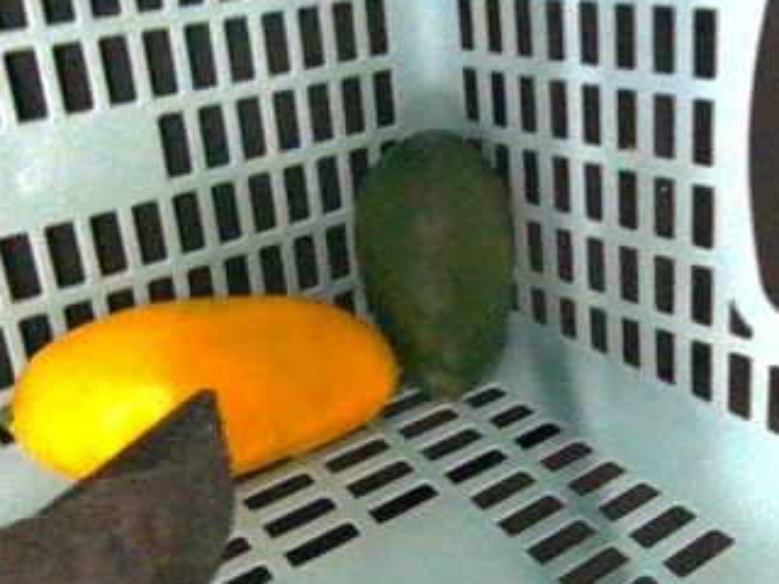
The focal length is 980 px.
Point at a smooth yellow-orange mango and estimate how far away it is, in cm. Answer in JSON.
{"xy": [295, 371], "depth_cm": 31.2}
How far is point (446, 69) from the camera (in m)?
0.360
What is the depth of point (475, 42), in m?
0.347
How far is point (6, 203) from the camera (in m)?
0.292
